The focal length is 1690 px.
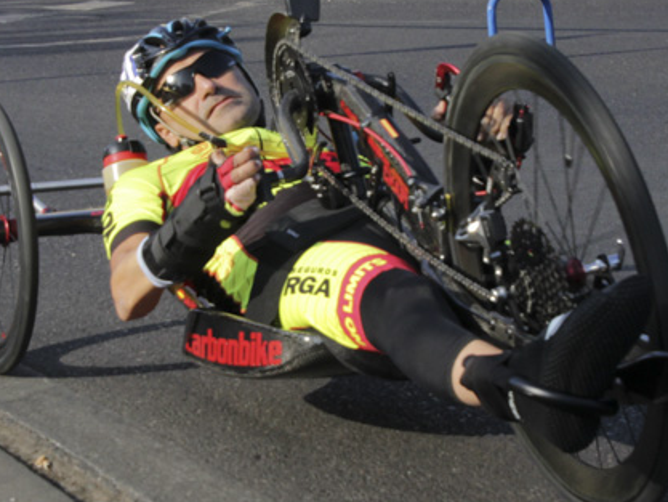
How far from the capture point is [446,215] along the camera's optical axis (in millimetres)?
3516

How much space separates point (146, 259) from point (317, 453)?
595 millimetres

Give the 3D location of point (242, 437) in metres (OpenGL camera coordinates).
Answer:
(-0.22, -0.44, -4.04)

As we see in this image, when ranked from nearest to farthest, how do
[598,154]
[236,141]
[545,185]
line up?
[598,154] → [545,185] → [236,141]

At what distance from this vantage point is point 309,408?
13.9 ft

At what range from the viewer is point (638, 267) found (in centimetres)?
297

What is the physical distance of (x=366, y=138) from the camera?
12.4 ft

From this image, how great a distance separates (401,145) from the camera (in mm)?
3674

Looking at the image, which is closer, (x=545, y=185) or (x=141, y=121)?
(x=545, y=185)

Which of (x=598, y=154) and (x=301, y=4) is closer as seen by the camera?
(x=598, y=154)

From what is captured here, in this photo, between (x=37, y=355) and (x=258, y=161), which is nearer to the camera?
(x=258, y=161)

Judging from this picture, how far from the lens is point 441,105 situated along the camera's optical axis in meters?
3.66

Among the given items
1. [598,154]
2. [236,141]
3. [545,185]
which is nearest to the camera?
[598,154]

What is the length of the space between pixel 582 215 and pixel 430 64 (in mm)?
6870

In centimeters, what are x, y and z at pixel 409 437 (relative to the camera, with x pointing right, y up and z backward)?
(18, -43, -396)

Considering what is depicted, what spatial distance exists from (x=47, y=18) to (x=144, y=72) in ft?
34.4

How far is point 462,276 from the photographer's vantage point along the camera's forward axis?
332 centimetres

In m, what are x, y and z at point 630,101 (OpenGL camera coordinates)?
(1.52, 0.76, -8.66)

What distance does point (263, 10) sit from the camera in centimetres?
1469

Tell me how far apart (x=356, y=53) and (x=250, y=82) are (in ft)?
22.0

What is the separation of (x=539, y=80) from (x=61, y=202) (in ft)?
13.6

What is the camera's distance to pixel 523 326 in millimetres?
3197

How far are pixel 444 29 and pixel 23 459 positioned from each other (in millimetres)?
8847
